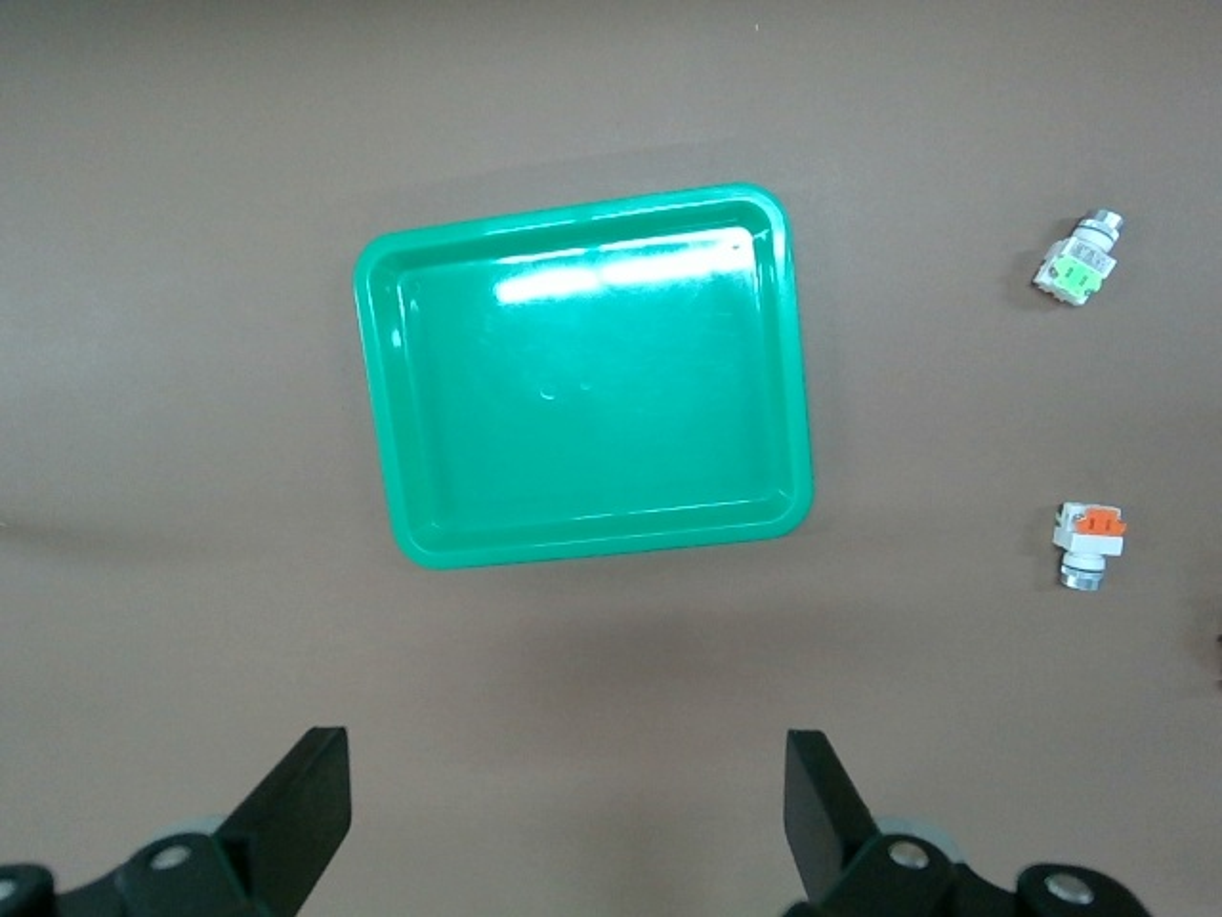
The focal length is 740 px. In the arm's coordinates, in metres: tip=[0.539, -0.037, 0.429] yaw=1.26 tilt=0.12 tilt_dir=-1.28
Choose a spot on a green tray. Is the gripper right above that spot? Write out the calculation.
Green tray: at (581, 373)
Going straight down, the gripper lands at: (659, 459)
Offset right in the picture ≈ -0.061 m
Offset up in the picture ≈ 0.069 m
Picture right, in the arm's axes = (cos(yaw), sin(yaw)) = (cos(1.26), sin(1.26)) = (0.306, 0.952)
Picture up, in the arm's axes = (-sin(yaw), cos(yaw)) = (-0.952, 0.306)
Move = offset right · picture right + offset up · picture up = -0.061 · (0.306, 0.952) + 0.069 · (-0.952, 0.306) = (-0.084, -0.037) m
Goal = tip + move = (0.539, -0.037) + (-0.084, -0.037) = (0.455, -0.074) m
Length of the move = √((-0.084)² + (-0.037)²) = 0.092 m
Lined up (within 0.02 m)? 0.092 ≥ 0.02, so no
